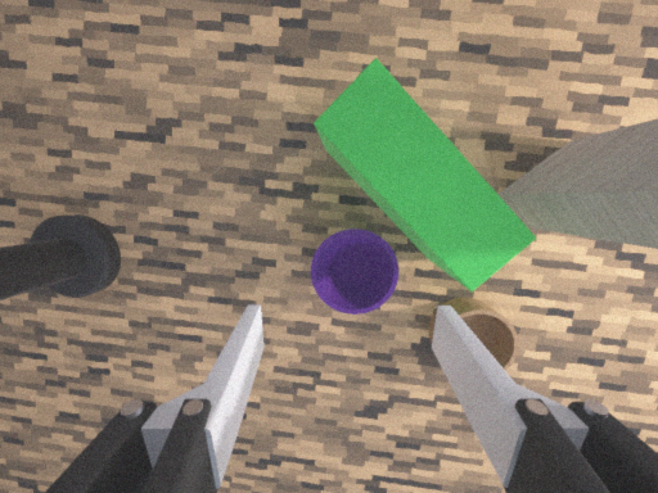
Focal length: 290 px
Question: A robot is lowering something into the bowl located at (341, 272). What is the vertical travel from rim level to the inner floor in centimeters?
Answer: 3.2 cm

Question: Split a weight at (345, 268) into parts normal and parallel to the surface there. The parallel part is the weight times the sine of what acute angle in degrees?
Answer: 0 degrees

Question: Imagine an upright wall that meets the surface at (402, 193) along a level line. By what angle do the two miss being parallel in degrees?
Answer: 90 degrees

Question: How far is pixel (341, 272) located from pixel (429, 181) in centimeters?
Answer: 14.7 cm

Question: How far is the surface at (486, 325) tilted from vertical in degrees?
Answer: 90 degrees

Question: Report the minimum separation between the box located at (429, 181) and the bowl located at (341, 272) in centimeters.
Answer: 1.9 cm

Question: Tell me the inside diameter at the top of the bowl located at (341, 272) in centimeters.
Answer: 7.3 cm

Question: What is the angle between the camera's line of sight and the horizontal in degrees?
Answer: 80 degrees

